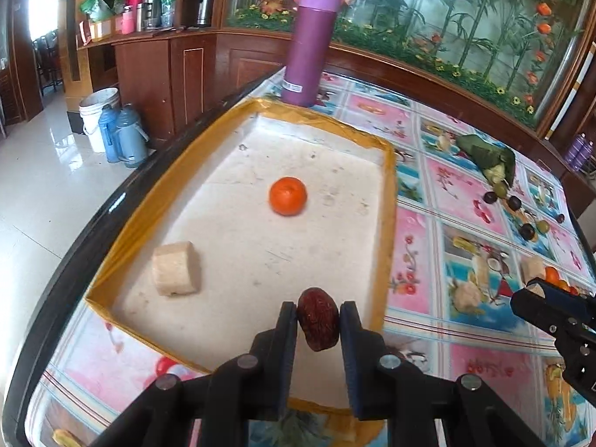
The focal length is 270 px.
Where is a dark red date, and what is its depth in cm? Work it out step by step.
Location: (319, 322)
Edges: (310, 287), (328, 349)
Size in the image = √((328 − 310)² + (349 − 287)²) = 65 px
Real size ≈ 3.0 cm
Distance = focal length × real size ÷ size in the image = 270 × 3.0 ÷ 65 = 12.5 cm
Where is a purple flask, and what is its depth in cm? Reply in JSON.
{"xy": [310, 43], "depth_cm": 33.0}
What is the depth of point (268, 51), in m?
1.046
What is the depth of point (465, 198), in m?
0.348
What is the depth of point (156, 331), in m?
0.159
